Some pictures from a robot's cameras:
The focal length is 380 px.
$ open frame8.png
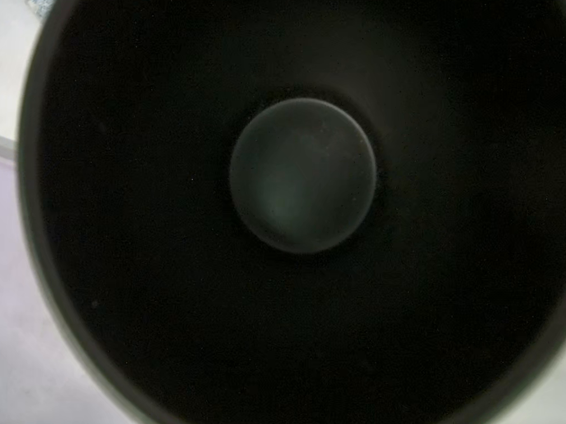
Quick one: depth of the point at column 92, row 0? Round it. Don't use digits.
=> six centimetres
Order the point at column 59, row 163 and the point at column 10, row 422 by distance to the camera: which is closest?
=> the point at column 59, row 163
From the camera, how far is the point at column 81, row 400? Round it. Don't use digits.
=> twenty centimetres
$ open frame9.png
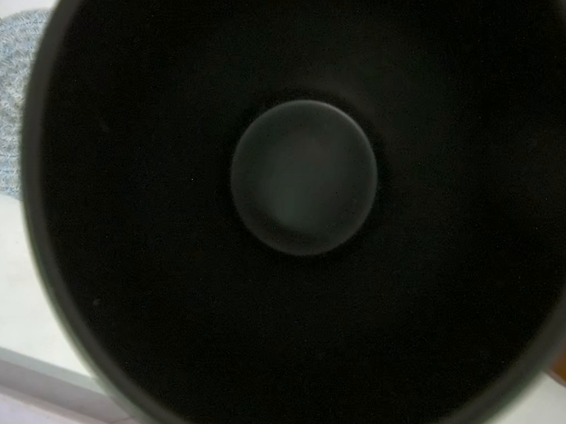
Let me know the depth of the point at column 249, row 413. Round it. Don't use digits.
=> six centimetres
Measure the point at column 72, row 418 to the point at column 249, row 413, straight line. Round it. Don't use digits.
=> sixteen centimetres
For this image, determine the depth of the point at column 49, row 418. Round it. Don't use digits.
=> eighteen centimetres
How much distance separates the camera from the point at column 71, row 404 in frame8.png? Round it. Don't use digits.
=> twenty centimetres
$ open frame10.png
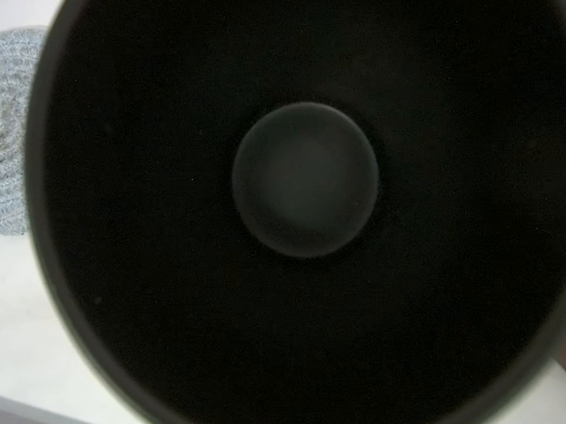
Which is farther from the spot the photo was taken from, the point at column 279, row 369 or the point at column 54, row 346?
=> the point at column 54, row 346
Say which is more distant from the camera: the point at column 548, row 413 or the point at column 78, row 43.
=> the point at column 548, row 413
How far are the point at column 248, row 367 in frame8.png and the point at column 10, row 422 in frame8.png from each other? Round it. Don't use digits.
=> nineteen centimetres
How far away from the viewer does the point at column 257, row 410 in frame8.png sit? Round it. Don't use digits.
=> seven centimetres
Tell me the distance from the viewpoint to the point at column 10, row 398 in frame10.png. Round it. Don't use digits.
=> eighteen centimetres
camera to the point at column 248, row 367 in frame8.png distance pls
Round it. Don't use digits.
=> eight centimetres
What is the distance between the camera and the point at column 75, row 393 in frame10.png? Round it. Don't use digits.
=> seventeen centimetres
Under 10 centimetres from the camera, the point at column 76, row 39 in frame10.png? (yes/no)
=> yes
